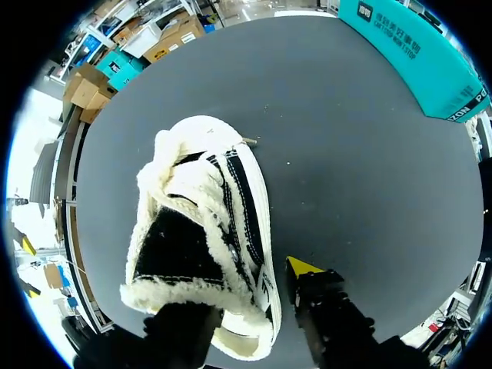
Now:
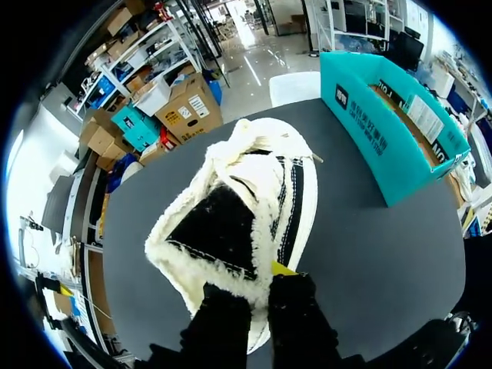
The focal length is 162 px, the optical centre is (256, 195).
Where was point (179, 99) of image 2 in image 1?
[171, 38]
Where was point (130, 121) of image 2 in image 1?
[116, 65]
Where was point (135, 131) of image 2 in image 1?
[121, 74]
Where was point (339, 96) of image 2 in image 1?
[362, 11]
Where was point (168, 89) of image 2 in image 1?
[159, 31]
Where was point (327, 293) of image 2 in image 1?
[380, 202]
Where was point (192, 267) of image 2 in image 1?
moved
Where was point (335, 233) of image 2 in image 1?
[379, 120]
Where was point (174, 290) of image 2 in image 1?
hidden
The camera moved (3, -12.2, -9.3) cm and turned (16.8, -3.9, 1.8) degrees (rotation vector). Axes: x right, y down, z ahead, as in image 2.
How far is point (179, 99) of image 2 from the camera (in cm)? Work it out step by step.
Match in image 1: (171, 38)
Lens distortion: too large to triangulate
Depth by eye ≈ 110.4 cm
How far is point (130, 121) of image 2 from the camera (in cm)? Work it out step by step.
Match in image 1: (116, 65)
Lens distortion: too large to triangulate
Depth by eye ≈ 99.5 cm
